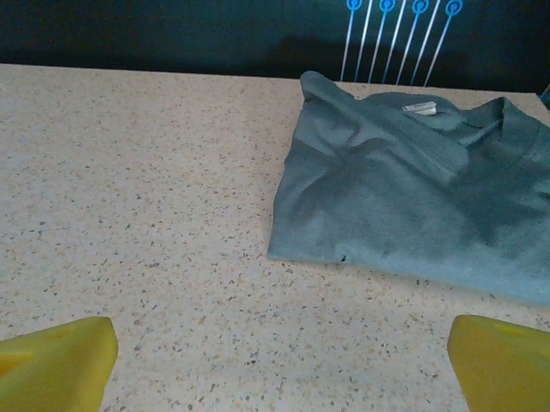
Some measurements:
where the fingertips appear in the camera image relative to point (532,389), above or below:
above
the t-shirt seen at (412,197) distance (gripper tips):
17.6cm
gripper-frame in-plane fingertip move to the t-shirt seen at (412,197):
right 9.4cm, down 2.5cm
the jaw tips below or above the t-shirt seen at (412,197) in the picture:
below
